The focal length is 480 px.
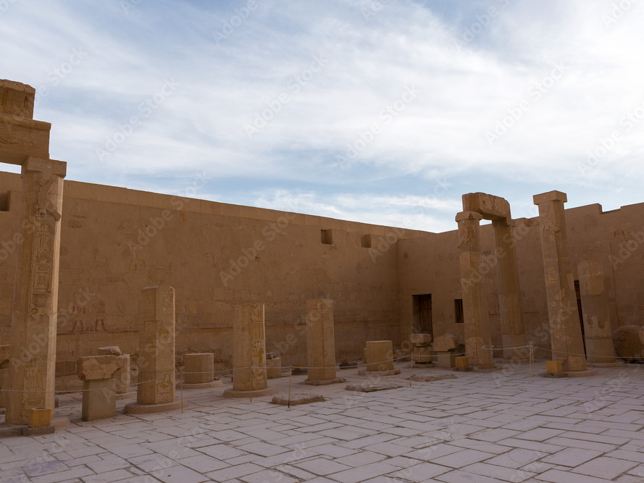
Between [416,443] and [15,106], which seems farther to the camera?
[15,106]

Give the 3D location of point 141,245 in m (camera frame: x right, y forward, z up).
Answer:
(-4.51, 12.01, -0.11)

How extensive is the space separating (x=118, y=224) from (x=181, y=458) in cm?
803

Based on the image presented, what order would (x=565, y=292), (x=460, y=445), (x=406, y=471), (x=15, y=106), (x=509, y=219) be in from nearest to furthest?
(x=406, y=471)
(x=460, y=445)
(x=15, y=106)
(x=565, y=292)
(x=509, y=219)

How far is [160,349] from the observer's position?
8114mm

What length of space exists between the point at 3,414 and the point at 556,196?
1170cm

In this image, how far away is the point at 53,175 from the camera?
7.38 meters

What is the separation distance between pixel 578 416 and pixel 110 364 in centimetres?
680

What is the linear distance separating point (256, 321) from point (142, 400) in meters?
2.51

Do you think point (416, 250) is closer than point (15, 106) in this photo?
No

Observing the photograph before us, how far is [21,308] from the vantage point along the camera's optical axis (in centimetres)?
697

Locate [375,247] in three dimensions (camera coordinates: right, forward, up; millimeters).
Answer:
(1991, 17726, -217)

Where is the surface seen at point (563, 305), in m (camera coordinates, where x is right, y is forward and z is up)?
(5.35, 10.51, -1.43)

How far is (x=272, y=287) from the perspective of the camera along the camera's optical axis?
1446 cm

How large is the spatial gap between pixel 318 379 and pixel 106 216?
6327 millimetres

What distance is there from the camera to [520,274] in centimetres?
1469

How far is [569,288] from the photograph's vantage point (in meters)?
10.7

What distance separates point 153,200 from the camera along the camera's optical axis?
1242 centimetres

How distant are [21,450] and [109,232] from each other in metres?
6.71

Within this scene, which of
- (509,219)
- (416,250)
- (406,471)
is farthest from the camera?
(416,250)

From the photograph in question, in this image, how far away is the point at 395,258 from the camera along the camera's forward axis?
18324 millimetres

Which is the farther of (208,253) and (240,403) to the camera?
(208,253)

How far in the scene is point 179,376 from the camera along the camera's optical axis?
12000mm
